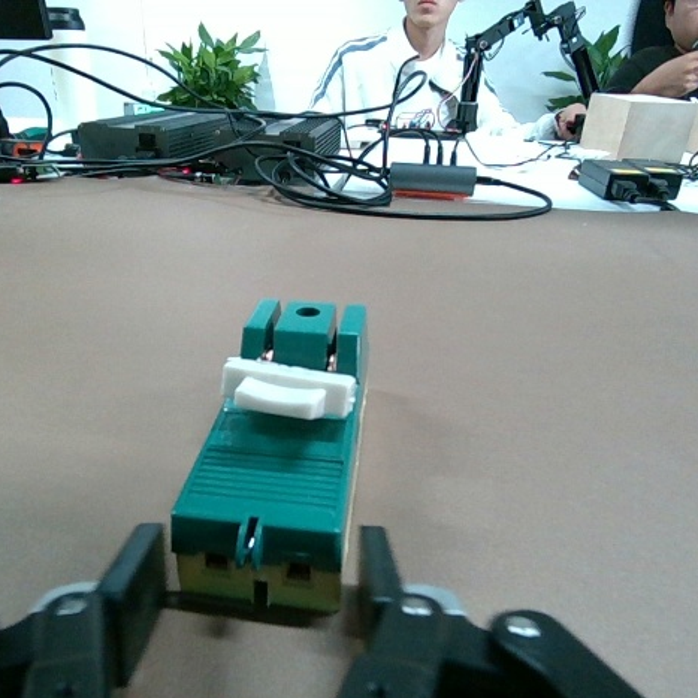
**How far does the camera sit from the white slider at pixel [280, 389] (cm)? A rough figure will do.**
Around 16 cm.

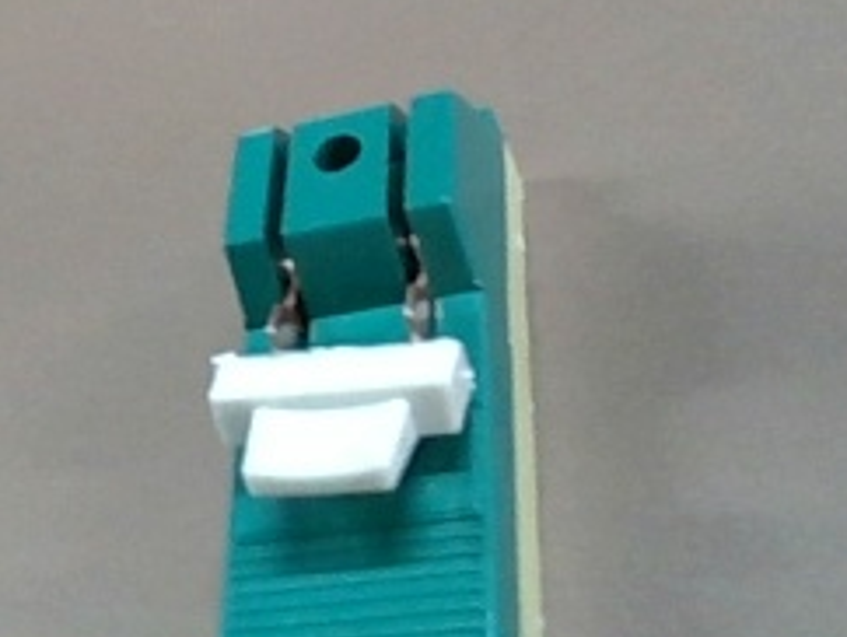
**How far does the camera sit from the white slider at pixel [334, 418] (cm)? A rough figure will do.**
Around 20 cm.

